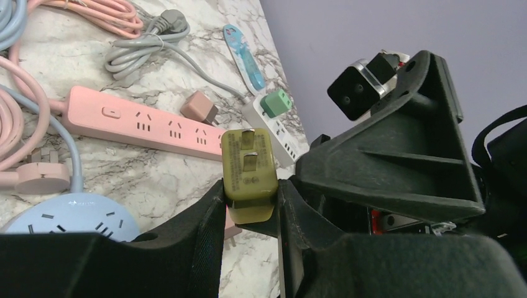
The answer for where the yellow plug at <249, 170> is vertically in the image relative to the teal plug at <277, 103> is down.
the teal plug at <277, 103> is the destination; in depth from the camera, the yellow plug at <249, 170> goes farther
